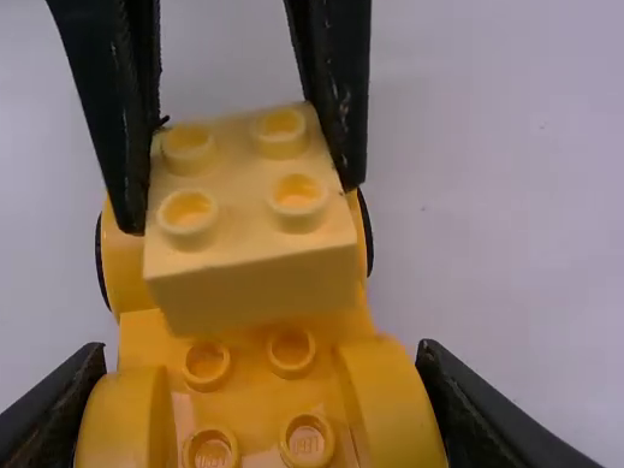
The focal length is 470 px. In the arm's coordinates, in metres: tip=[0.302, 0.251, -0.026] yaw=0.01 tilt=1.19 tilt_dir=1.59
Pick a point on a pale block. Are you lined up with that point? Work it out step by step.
Pale block: pixel (250, 279)
Going straight down, the gripper lands at: (265, 369)
Offset right in the picture ≈ -0.001 m
Offset up in the picture ≈ 0.002 m
Picture right, in the arm's axes = (cos(yaw), sin(yaw)) = (cos(0.01), sin(0.01)) = (1.000, 0.010)
Picture up, in the arm's axes = (-sin(yaw), cos(yaw)) = (-0.010, 1.000)
Move = offset right × picture right + offset up × picture up = -0.001 × (1.000, 0.010) + 0.002 × (-0.010, 1.000) = (-0.001, 0.002) m
Goal = tip + move = (0.302, 0.251) + (-0.001, 0.002) = (0.301, 0.253) m
Distance to move = √((-0.001)² + 0.002²) = 0.002 m
Lined up (within 0.02 m)? 0.002 < 0.02, so yes
